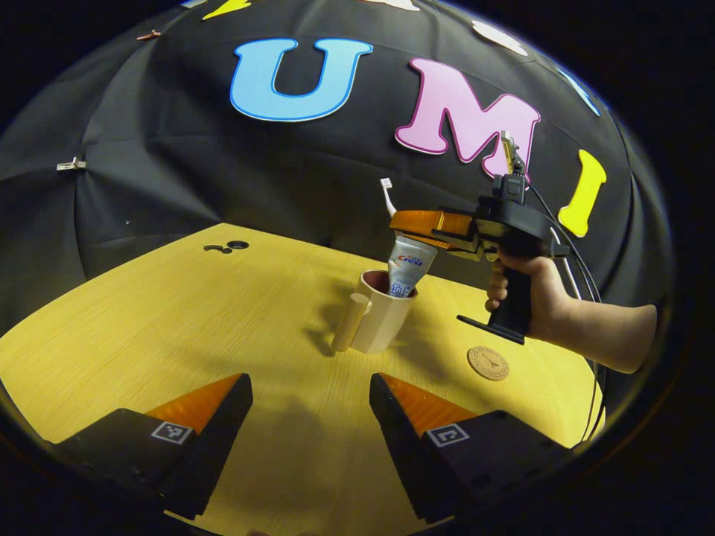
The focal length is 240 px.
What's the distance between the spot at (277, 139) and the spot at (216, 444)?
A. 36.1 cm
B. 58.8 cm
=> B
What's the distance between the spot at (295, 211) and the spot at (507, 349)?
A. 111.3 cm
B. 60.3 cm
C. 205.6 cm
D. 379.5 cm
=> B
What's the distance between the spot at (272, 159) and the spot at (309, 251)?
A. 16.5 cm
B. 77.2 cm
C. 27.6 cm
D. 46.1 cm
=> C
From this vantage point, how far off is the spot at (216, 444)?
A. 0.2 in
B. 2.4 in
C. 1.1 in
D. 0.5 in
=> B
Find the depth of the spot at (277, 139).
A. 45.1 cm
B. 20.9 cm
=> A
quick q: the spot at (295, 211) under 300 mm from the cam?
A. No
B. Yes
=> A
